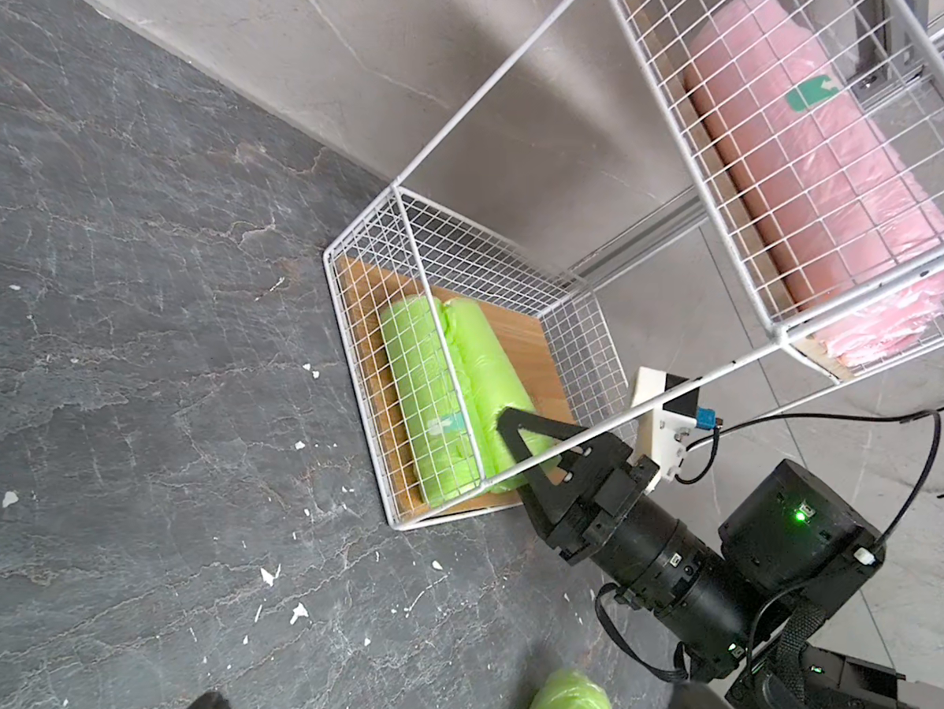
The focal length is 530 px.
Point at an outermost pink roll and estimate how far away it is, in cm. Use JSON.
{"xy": [847, 217], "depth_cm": 20.2}
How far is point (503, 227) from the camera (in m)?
0.656
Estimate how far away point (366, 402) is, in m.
0.365
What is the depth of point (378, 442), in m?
0.356
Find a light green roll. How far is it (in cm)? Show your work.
Location: (406, 322)
Edge pixels: (400, 299), (454, 497)
Apparent span = sqrt((454 - 400)^2 + (497 - 299)^2) = 205 px
True span: about 12.8 cm
Depth = focal length * true span / apparent span = 530 * 12.8 / 205 = 33.1 cm
